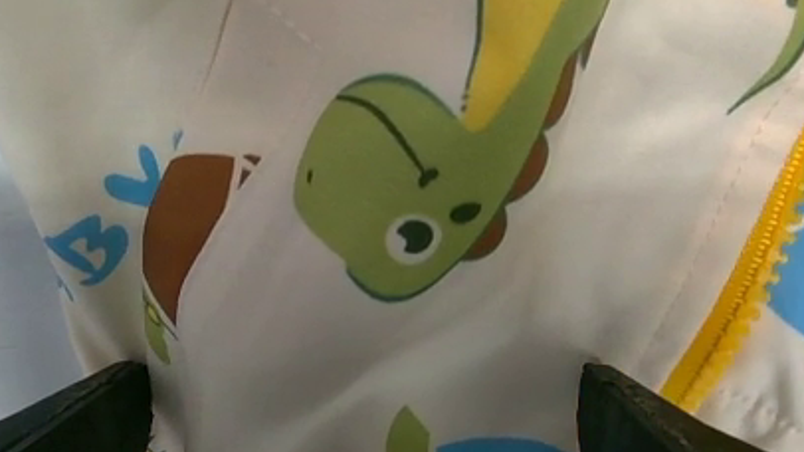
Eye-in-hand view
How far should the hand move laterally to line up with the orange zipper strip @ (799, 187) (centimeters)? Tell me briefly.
8.0cm to the right.
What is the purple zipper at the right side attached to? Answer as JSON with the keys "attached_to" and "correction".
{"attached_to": "pale printed fabric", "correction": "The zipper is yellow, not purple."}
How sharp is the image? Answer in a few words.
Somewhat soft and slightly blurry
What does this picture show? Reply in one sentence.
A close-up of pale fabric printed with cartoon dinosaurs and blue lettering, with a yellow zipper on the right and dark gripper fingers at the lower edges.
